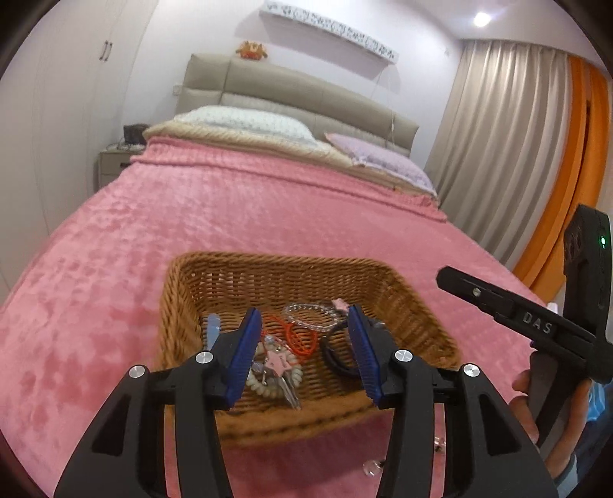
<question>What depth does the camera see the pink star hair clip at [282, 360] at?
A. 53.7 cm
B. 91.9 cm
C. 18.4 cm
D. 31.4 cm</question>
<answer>C</answer>
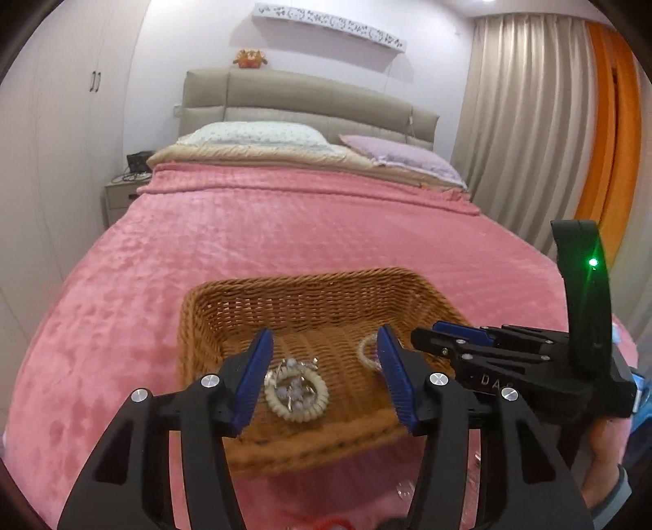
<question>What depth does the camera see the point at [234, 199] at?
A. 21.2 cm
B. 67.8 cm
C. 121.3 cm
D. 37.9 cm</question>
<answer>B</answer>
